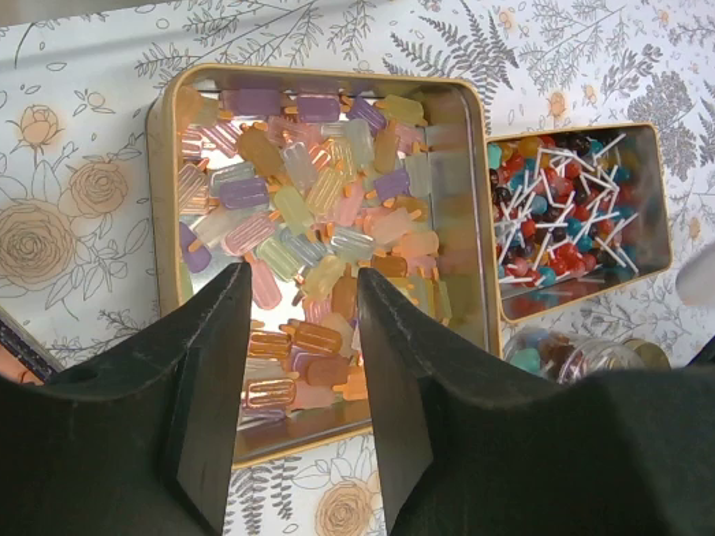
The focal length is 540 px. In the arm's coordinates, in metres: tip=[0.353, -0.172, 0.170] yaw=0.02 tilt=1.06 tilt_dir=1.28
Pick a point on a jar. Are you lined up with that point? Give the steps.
Jar: at (557, 357)
Where the gripper would land if lowered vertically: (167, 272)
Offset right in the picture ≈ 0.251 m
Offset up in the picture ≈ -0.057 m
Picture right, in the arm's axes = (cos(yaw), sin(yaw)) = (cos(0.02), sin(0.02)) = (1.000, 0.020)
Picture up, in the arm's axes = (-sin(yaw), cos(yaw)) = (-0.020, 1.000)
Move = offset right × picture right + offset up × picture up = 0.251 × (1.000, 0.020) + (-0.057) × (-0.020, 1.000) = (0.252, -0.052) m
Target = tip + move = (0.353, -0.172) + (0.252, -0.052) = (0.605, -0.224) m
Length of the move = √(0.252² + (-0.052)²) = 0.257 m
Lined up (within 0.02 m)? 0.257 ≥ 0.02, so no
